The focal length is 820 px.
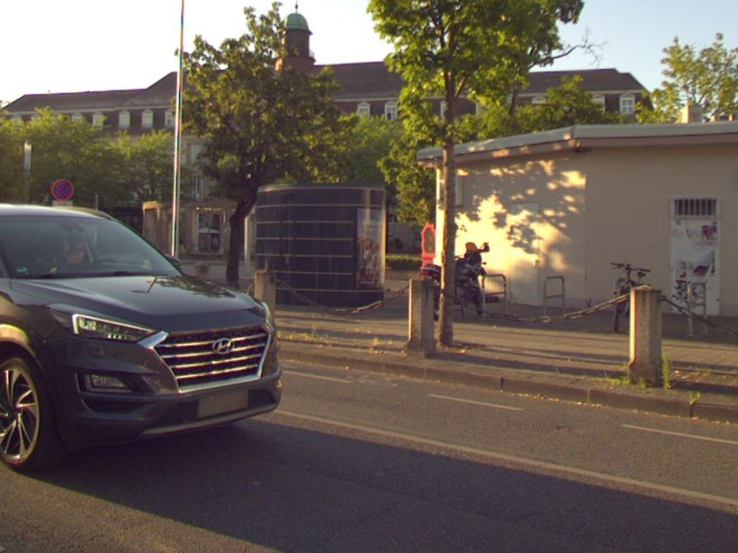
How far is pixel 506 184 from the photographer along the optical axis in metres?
20.8

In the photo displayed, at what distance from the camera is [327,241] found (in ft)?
59.0

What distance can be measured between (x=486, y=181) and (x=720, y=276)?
598 cm

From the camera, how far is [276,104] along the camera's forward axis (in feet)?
67.4

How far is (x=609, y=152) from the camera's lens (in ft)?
61.2

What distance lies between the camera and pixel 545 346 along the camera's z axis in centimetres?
1217

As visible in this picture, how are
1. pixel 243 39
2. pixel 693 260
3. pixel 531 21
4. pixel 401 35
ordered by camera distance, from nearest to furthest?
pixel 401 35 → pixel 531 21 → pixel 693 260 → pixel 243 39

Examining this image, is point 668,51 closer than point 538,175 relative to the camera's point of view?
No

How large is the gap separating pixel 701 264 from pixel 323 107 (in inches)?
398

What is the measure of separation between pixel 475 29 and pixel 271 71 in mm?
10725

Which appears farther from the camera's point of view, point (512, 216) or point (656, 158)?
point (512, 216)

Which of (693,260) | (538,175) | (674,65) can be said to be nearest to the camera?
(693,260)

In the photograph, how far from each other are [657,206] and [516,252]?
3.55 meters

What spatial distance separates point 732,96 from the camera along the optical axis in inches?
1386

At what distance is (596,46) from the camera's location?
26114mm

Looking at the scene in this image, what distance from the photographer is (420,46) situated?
35.1 ft

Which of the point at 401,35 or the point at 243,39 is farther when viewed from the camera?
the point at 243,39

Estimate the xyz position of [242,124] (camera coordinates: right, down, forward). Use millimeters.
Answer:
(-3220, -3721, 20388)

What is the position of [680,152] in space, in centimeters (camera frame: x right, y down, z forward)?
(665, -262, 1821)

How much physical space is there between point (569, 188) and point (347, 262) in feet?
17.8

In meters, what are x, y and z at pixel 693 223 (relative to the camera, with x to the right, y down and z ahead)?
(6.86, -1.13, 18.19)

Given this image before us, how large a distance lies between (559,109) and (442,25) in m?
19.3

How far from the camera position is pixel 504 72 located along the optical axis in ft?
38.0
